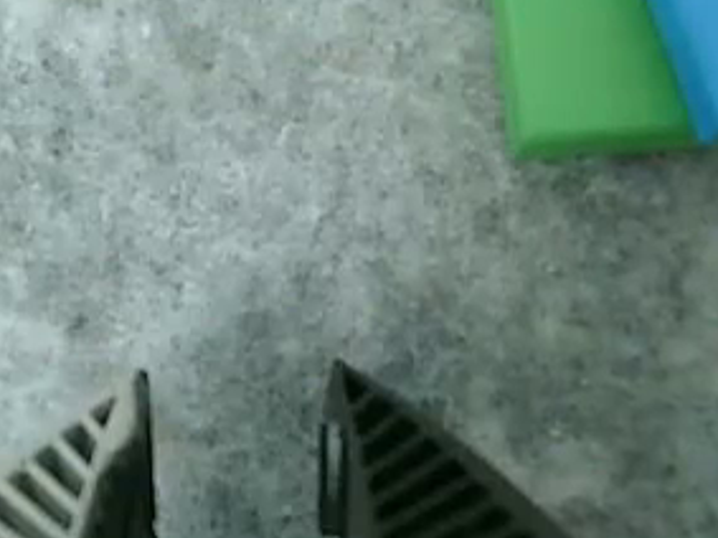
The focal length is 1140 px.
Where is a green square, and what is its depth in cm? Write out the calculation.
Location: (577, 21)
Opposite edges: (494, 35), (650, 15)
Apparent size = √((650 − 494)² + (35 − 15)²) = 157 px
Physical size ≈ 1.9 cm
Distance from the camera = focal length × physical size / apparent size = 1140 × 1.9 / 157 = 13.8 cm
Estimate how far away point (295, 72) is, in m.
0.154
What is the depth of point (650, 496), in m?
0.139
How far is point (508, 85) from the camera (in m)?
0.144
